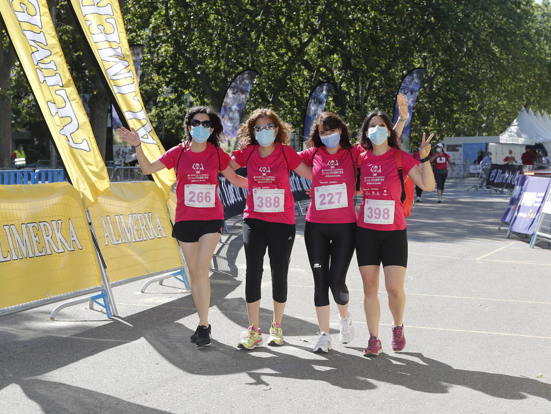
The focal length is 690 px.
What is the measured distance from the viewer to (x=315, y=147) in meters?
5.82

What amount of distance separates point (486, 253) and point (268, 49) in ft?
62.4

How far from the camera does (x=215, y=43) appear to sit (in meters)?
26.3

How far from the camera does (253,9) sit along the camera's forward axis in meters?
27.1

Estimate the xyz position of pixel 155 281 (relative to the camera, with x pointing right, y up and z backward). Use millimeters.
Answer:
(-1426, -882, -8133)

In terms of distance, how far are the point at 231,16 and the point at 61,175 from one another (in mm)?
14427

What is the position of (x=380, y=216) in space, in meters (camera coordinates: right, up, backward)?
(0.82, -0.08, -5.37)

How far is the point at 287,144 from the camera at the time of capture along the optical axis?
19.3 ft

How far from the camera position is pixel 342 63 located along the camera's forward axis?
32717mm

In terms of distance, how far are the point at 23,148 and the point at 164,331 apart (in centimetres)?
4970

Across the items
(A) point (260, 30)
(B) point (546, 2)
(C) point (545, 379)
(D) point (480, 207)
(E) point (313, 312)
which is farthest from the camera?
(B) point (546, 2)

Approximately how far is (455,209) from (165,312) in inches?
598

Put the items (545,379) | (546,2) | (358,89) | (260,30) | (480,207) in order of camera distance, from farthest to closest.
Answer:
1. (546,2)
2. (358,89)
3. (260,30)
4. (480,207)
5. (545,379)

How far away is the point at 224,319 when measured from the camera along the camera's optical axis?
6.89m

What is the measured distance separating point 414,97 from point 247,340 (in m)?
21.2

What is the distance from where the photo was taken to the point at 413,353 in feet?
18.5

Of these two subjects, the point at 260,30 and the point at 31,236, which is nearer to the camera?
the point at 31,236

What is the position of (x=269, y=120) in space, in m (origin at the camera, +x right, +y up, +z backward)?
(-0.05, 0.72, -5.73)

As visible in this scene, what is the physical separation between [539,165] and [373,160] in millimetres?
26145

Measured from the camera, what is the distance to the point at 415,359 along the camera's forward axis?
5.46 m

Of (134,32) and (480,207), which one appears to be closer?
(480,207)

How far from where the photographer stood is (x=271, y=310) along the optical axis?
7352 millimetres
